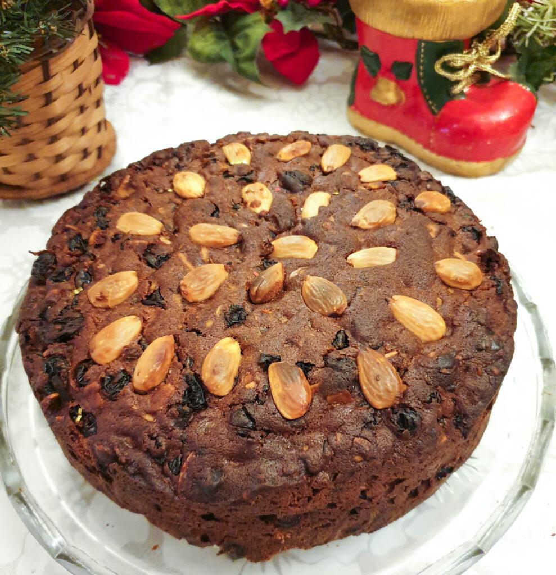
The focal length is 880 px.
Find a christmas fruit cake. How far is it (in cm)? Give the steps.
Position in the image: (270, 339)
Edge pixels: (25, 350), (515, 322)
Apparent span = √((515 - 25)² + (350 - 322)²) = 491 px
True span ≈ 20.0 cm
Depth = focal length · true span / apparent span = 880 · 20.0 / 491 = 35.8 cm
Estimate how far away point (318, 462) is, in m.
0.33
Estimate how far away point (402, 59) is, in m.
0.48
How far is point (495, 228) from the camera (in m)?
0.50
